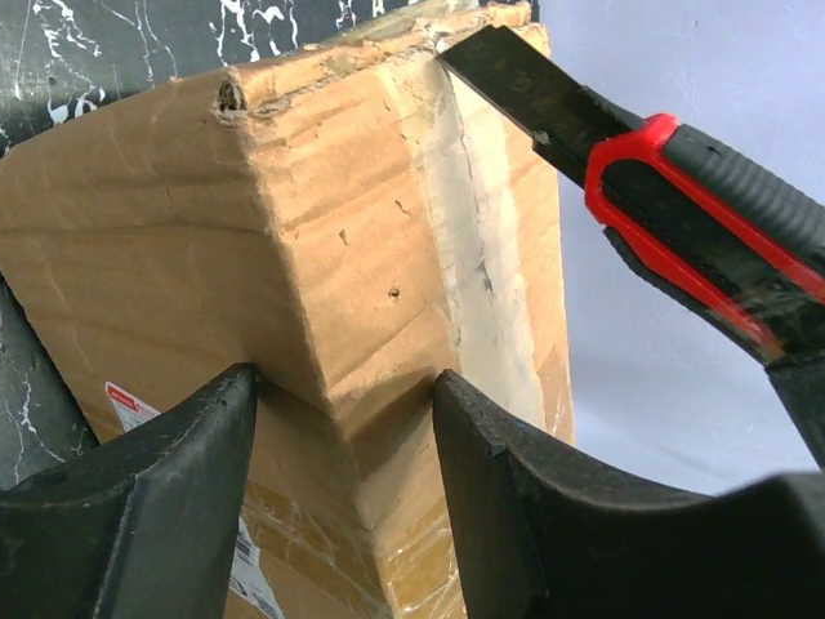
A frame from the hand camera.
Prompt: Gripper pointing at the box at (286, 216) with under 30 mm of offset from its axis? Format: JSON
Response: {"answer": false}

Prompt: hand lined up w/ the red-and-black utility knife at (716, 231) to within 50 mm? Format: JSON
Response: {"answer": false}

Prompt: The white label at (249, 586): left or right of the hand? Format: JSON
Response: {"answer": "left"}

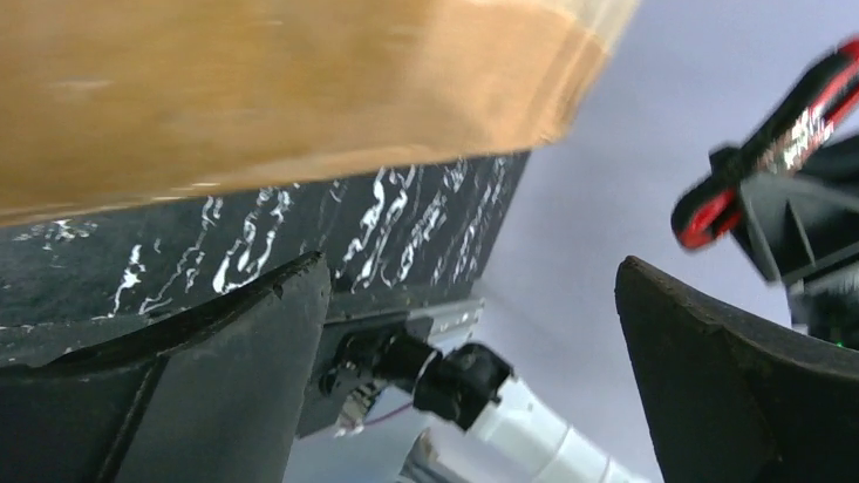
Prompt: The red utility knife: left or right of the hand? Format: JSON
Response: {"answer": "right"}

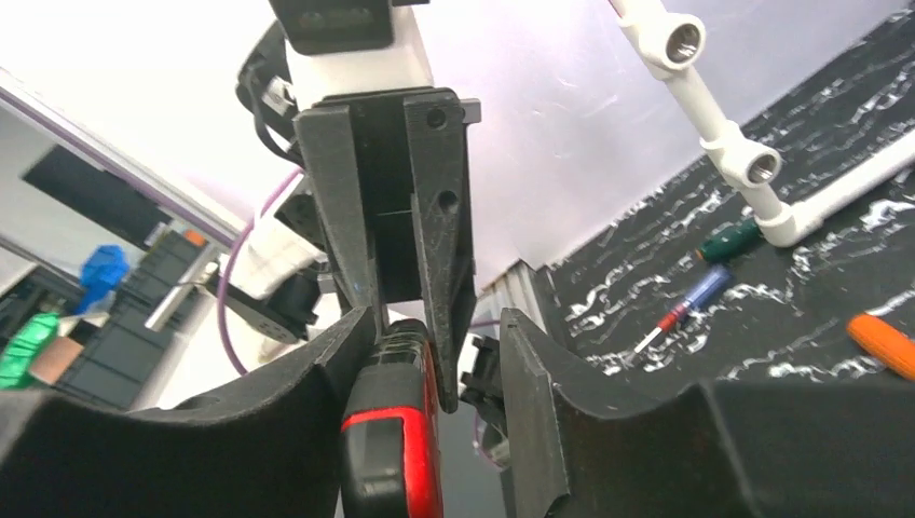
Prompt: The orange-handled screwdriver: left or right of the hand? Format: JSON
Response: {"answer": "right"}

